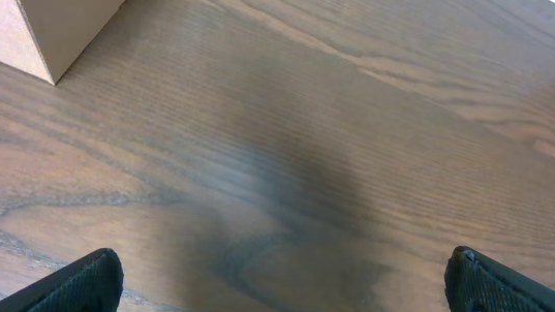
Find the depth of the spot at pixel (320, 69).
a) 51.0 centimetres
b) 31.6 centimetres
b

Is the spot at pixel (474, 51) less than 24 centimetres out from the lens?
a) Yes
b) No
b

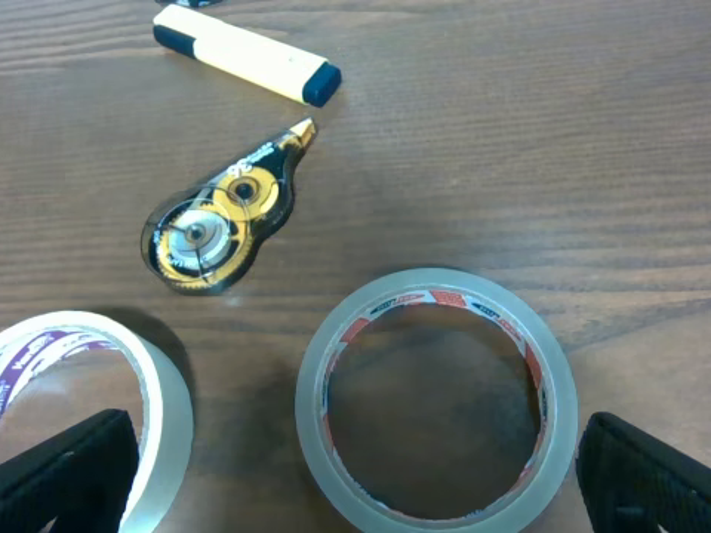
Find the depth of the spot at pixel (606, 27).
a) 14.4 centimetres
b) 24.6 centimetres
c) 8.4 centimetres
b

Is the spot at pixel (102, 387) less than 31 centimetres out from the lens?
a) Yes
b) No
a

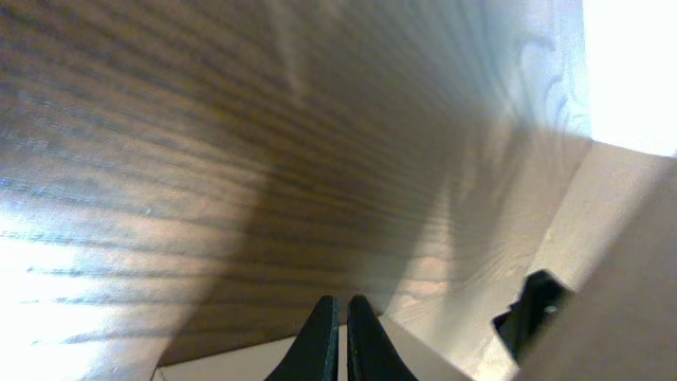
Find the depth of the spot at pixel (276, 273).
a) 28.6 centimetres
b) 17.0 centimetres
b

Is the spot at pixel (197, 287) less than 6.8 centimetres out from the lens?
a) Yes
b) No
b

